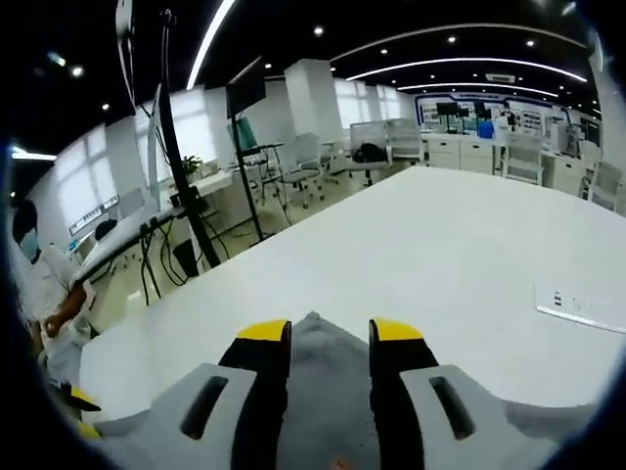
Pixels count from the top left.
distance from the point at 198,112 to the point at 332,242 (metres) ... 4.55
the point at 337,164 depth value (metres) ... 3.48
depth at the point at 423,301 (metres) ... 0.20
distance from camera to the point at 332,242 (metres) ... 0.35
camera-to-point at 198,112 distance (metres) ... 3.20
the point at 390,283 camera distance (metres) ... 0.24
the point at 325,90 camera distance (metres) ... 3.61
